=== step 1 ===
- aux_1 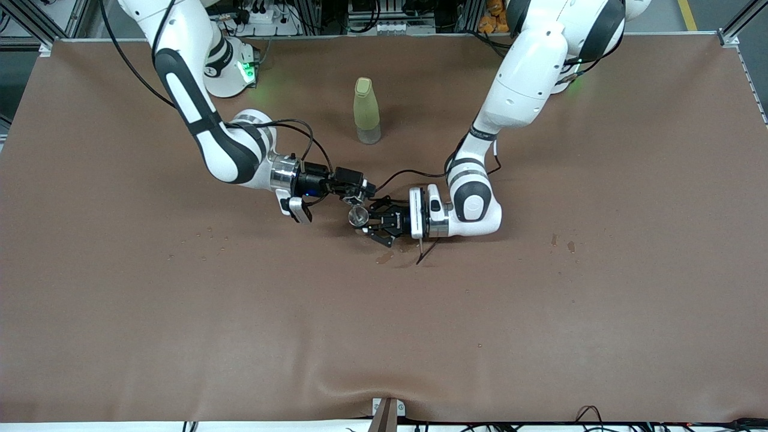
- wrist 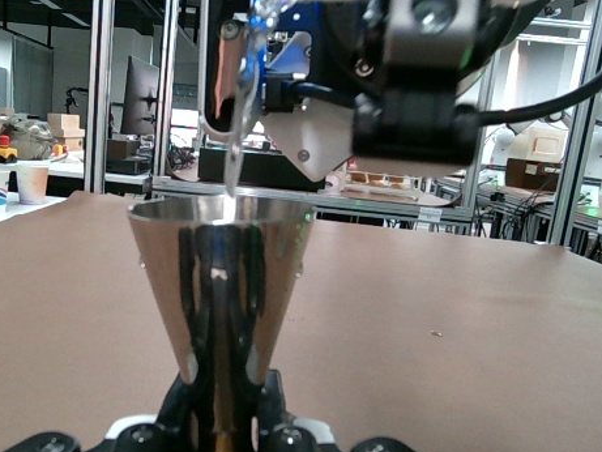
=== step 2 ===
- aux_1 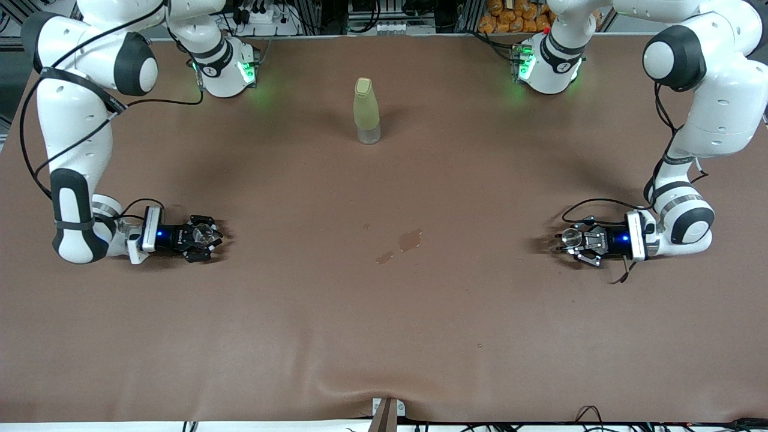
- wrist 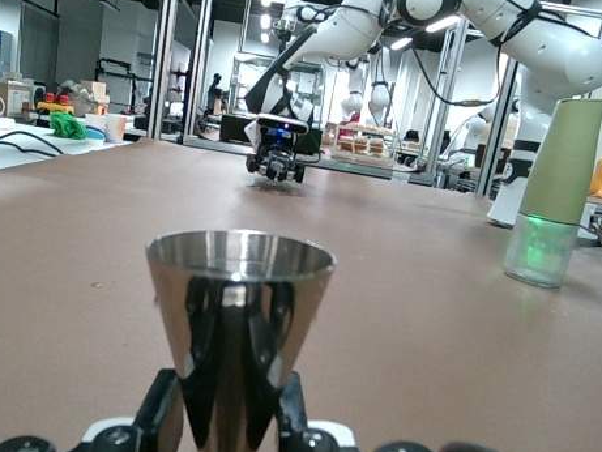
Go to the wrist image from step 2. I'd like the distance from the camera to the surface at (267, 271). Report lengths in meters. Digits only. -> 0.138
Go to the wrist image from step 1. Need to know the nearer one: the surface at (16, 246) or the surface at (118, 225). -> surface at (16, 246)
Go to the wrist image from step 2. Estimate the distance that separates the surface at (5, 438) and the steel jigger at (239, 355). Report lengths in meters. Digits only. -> 0.166
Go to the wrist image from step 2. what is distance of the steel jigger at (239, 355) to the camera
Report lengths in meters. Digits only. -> 0.108
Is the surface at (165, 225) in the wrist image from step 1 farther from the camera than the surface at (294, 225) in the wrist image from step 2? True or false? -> False.
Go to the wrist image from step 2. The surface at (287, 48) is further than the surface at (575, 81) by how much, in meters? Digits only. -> 0.164
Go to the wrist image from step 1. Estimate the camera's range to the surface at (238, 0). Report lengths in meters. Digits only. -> 0.225
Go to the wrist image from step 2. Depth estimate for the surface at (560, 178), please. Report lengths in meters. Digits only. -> 0.642
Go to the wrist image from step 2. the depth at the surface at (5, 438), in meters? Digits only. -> 0.209
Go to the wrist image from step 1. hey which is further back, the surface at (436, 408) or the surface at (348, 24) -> surface at (436, 408)
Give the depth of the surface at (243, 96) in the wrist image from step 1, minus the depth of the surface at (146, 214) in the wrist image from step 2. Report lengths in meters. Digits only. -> -0.431
